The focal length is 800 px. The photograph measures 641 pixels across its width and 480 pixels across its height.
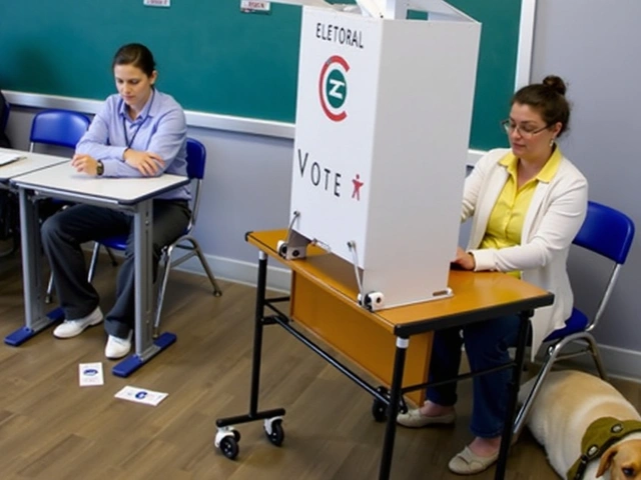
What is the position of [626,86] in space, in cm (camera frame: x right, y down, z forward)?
(116, -58, 302)

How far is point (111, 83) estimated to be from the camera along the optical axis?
400 cm

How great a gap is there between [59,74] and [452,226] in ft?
9.20

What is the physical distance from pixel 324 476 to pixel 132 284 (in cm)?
111

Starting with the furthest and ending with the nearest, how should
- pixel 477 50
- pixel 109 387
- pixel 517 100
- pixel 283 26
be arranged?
pixel 283 26 > pixel 109 387 > pixel 517 100 > pixel 477 50

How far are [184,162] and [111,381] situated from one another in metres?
0.98

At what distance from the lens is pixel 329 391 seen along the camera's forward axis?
301 cm

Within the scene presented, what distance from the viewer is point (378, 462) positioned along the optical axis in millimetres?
2590

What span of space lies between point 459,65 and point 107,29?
258cm

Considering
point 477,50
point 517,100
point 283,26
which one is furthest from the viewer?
point 283,26

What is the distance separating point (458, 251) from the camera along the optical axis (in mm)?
2244

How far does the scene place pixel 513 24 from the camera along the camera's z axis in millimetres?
3127

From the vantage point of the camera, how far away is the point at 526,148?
246 cm

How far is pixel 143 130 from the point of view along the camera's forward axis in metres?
3.30

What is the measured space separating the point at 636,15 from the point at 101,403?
2402 mm

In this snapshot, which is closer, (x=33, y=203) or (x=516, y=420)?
(x=516, y=420)

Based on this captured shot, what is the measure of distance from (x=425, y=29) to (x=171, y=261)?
2.25 m

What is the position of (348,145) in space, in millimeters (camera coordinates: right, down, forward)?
(65, -223, 1880)

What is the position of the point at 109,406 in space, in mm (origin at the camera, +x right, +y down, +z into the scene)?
(-746, 590, 2820)

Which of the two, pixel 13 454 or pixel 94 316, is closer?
pixel 13 454

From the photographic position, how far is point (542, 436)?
269cm

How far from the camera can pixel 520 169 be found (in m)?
2.60

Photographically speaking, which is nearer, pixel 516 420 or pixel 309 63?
pixel 309 63
